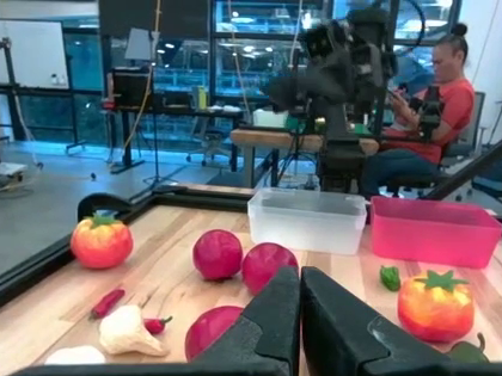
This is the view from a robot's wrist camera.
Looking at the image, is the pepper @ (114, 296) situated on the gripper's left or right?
left
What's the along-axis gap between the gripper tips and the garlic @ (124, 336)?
197 millimetres
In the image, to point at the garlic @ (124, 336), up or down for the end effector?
down
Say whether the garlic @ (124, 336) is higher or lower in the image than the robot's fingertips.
lower
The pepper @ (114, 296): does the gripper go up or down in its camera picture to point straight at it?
down
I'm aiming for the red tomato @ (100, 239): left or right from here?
left
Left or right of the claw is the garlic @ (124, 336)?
left
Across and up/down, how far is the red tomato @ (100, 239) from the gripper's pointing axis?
left: 219 millimetres / down: 138 millimetres
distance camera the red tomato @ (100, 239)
495 millimetres
